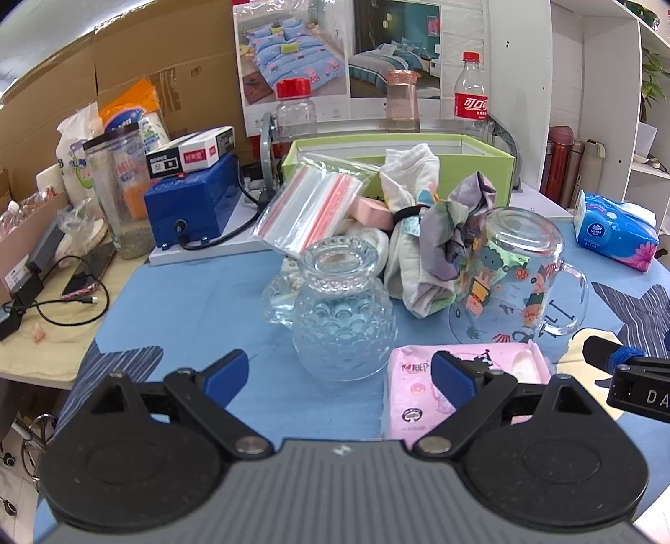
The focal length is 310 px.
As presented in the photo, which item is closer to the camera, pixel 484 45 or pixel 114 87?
pixel 114 87

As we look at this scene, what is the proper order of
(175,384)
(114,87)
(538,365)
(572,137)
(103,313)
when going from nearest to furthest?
(175,384) → (538,365) → (103,313) → (114,87) → (572,137)

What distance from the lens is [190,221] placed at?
1.202 feet

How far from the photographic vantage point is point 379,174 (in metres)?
0.301

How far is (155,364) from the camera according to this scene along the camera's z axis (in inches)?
9.18

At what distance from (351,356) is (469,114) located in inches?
18.68

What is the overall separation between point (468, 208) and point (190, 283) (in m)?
0.301

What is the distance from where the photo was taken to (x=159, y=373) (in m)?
0.226

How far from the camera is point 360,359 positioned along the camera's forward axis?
21.1 cm

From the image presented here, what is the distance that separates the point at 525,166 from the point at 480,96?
0.172 m

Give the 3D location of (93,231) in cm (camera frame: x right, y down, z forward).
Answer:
(-49.3, -9.3, 46.0)

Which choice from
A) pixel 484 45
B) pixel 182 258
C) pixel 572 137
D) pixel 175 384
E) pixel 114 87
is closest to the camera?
pixel 175 384

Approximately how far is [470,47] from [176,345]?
0.754 metres

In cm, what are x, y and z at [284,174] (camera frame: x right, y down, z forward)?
(-6.5, -11.3, 32.3)

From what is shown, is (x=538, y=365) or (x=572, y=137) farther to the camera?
(x=572, y=137)

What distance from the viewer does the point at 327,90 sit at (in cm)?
52.2

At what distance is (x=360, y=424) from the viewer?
0.191 metres

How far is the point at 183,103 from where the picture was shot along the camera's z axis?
0.492 metres

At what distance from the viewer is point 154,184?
390 millimetres

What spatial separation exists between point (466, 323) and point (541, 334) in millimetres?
82

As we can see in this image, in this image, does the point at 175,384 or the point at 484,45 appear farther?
the point at 484,45

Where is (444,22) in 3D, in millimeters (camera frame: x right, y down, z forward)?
(209, -536, 462)

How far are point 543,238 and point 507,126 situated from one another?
19.54 inches
